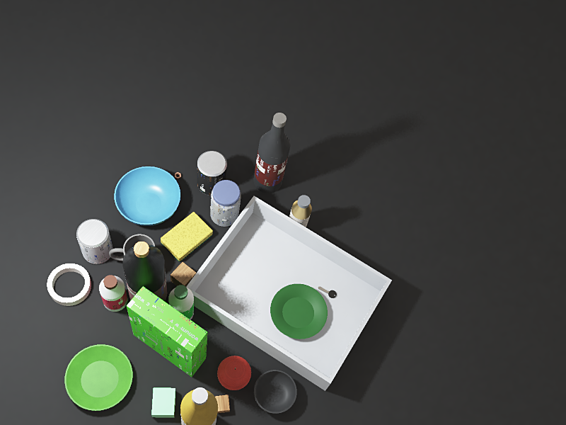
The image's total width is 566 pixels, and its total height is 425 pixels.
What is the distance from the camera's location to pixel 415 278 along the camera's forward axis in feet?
6.170

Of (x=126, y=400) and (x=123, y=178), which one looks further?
(x=123, y=178)

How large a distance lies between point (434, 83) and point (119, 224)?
39.11 inches

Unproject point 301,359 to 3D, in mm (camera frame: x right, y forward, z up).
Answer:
(45, 1753, -349)

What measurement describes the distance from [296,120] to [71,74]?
634 millimetres

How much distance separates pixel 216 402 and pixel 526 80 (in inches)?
53.56

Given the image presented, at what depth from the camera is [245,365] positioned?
1670 millimetres

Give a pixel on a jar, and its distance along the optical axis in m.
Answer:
(225,202), 1.771 m

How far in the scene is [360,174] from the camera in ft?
6.553

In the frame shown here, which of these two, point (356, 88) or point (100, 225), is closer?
point (100, 225)

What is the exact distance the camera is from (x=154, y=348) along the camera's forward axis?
170.8 centimetres

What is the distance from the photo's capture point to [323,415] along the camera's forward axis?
1704mm

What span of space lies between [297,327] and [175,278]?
0.316 m

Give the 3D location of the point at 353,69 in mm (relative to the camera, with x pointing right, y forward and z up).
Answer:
(205, 2150, 416)

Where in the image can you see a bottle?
[113,293]

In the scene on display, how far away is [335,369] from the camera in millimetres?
1678

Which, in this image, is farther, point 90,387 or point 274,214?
point 274,214

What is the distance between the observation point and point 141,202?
188.5cm

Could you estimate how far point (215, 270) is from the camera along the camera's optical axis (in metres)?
1.827
